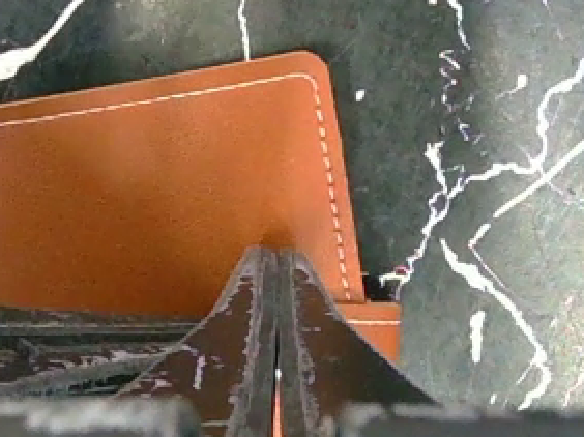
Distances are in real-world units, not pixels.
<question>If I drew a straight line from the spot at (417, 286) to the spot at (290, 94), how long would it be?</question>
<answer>4.7 cm.</answer>
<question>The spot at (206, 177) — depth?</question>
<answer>15.0 cm.</answer>
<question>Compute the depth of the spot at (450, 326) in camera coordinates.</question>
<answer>16.6 cm.</answer>
